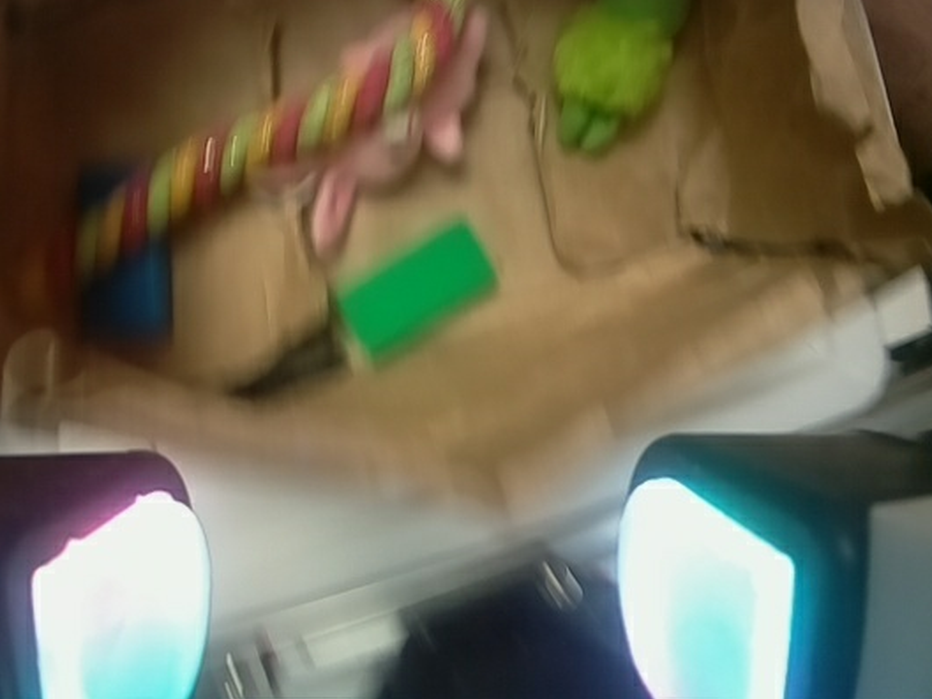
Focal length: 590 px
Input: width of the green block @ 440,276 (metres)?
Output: My estimate is 0.031 m.
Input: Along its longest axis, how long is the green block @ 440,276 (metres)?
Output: It's about 0.062 m long.
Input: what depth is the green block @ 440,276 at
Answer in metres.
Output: Somewhere near 0.235 m.
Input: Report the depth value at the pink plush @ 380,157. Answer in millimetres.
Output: The depth is 218 mm.
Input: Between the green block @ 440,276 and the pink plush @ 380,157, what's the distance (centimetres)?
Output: The distance is about 5.3 cm.
